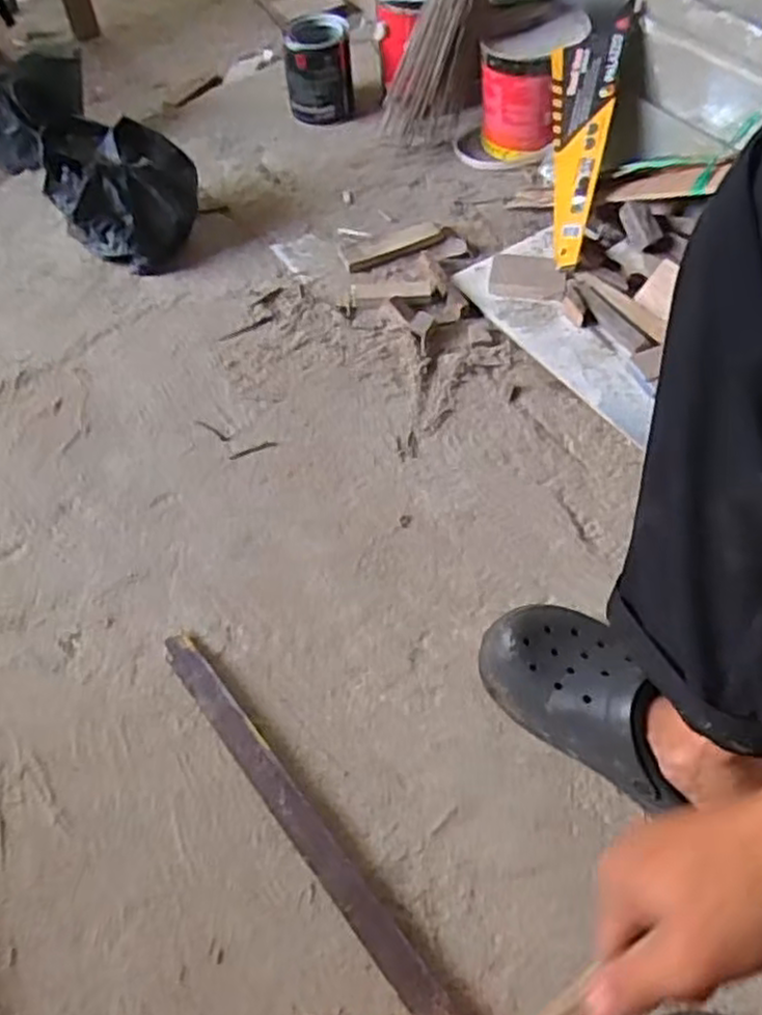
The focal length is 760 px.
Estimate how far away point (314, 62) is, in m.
1.169
